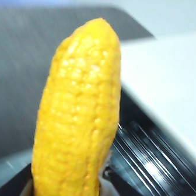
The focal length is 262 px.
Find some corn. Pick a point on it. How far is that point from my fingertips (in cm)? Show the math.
Where the fingertips would meet: at (67, 170), depth ≈ 13.4 cm
Corn: at (77, 139), depth ≈ 10.2 cm
Forward = object depth - fingertip depth = 10.2 - 13.4 = -3.2 cm
Right of the fingertips ≈ 0.4 cm
Down from the fingertips ≈ -1.8 cm
Straight-line distance = sqrt(forward^2 + right^2 + down^2) = sqrt((-3.2)^2 + 0.4^2 + (-1.8)^2) = 3.7 cm
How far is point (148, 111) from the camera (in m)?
0.232
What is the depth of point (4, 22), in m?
0.599
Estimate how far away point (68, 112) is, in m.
0.103
